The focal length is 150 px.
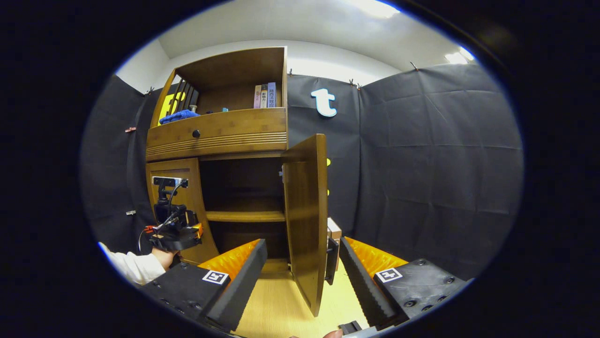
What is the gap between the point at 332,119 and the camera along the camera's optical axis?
1036mm

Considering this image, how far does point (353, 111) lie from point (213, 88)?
105.0 centimetres

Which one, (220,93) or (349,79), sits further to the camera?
(349,79)

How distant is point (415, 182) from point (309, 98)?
0.97 m

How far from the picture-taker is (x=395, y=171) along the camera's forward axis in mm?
833

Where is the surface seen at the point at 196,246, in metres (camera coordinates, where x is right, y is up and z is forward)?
(-0.390, -0.312, 0.398)

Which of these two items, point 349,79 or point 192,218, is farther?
point 349,79

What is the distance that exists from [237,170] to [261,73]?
25.11 inches

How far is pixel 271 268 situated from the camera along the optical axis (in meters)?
0.51

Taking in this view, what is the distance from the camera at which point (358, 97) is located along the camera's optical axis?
42.57 inches

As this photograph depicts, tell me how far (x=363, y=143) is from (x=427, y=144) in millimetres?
528

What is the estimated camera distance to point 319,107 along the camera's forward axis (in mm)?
994

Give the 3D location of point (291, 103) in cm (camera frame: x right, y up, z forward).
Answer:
(-6.8, 56.6, 97.2)

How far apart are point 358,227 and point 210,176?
1.16 m

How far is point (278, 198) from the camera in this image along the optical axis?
2.436 ft

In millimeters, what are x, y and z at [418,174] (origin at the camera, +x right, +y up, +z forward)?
(679, -15, 676)

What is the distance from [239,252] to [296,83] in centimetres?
121.8

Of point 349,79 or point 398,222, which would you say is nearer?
point 398,222

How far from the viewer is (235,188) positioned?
2.626ft

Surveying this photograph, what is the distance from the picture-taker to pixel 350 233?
1.13m

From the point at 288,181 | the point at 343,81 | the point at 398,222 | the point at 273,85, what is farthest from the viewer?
the point at 343,81

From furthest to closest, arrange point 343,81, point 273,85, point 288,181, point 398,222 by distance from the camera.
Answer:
point 343,81 > point 398,222 > point 273,85 > point 288,181

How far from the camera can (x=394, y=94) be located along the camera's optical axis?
0.75 metres
